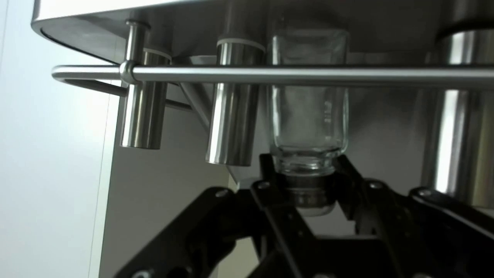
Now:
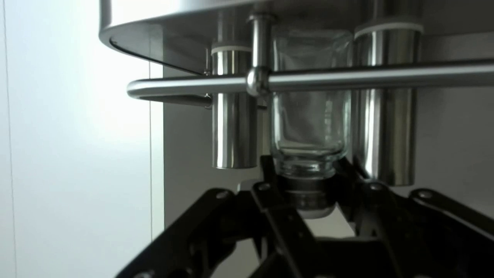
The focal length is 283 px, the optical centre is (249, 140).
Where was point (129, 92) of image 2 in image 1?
[54, 74]
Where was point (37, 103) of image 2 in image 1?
[21, 90]
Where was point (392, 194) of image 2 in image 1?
on the gripper
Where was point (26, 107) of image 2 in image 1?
[12, 93]
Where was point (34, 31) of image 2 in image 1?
[28, 27]
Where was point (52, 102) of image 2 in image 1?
[33, 90]
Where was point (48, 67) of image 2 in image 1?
[34, 59]
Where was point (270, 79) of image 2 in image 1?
[135, 70]
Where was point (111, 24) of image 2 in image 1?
[36, 19]
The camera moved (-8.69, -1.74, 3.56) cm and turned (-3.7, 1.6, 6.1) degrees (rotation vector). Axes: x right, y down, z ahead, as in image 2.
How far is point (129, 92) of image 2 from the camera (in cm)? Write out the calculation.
Match in image 1: (54, 74)
Lens distortion: small
Corrected for the turn = (54, 74) rotated by (3.7, -1.6, -6.1) degrees = (32, 75)
Disparity in x = 32 - 129 = -97 px
Pixels from centre = 32 - 249 = -217 px
Depth = (focal length * move right - pixels from centre * move ahead) / disparity = (283 * (-8.69) - (-217) * 3.56) / (-97) = (-2459.27 - (-772.52)) / (-97) = -1686.75 / (-97) = 17.4 cm
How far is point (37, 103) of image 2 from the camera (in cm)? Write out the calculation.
Match in image 1: (21, 90)
Lens distortion: small
Corrected for the turn = (21, 90) rotated by (3.7, -1.6, -6.1) degrees = (0, 95)
Disparity in x = 0 - 37 = -37 px
Pixels from centre = 0 - 249 = -249 px
Depth = (focal length * move right - pixels from centre * move ahead) / disparity = (283 * (-8.69) - (-249) * 3.56) / (-37) = (-2459.27 - (-886.44)) / (-37) = -1572.83 / (-37) = 42.5 cm
